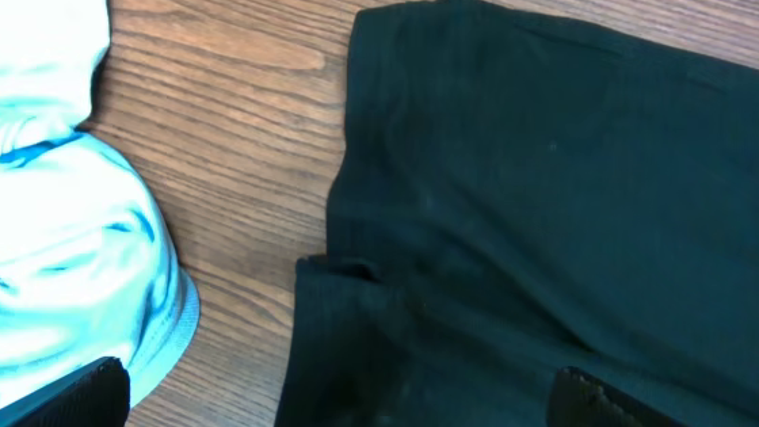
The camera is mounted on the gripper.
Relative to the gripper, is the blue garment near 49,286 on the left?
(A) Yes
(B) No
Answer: (A) Yes
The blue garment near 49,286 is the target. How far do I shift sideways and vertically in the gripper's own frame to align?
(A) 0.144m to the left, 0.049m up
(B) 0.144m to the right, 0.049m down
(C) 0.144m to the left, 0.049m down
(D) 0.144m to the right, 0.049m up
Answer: (C) 0.144m to the left, 0.049m down
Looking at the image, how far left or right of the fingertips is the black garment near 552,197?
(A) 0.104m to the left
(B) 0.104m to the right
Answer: (B) 0.104m to the right
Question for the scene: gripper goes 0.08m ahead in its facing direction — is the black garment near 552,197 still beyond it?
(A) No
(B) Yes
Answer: (B) Yes
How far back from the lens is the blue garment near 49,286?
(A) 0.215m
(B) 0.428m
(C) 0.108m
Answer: (A) 0.215m
